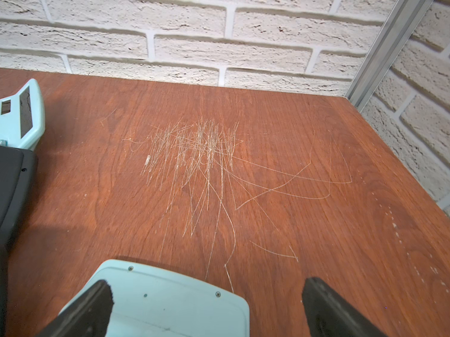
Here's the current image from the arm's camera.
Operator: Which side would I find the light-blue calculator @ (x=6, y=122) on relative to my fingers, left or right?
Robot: Left, I think.
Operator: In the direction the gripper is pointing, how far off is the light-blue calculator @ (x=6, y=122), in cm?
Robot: Roughly 16.7 centimeters ahead of the tips.
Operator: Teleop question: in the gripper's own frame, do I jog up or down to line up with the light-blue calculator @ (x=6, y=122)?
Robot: The gripper should go up.
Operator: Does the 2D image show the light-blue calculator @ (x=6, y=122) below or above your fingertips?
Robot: The light-blue calculator @ (x=6, y=122) appears above the fingertips in the 2D image.
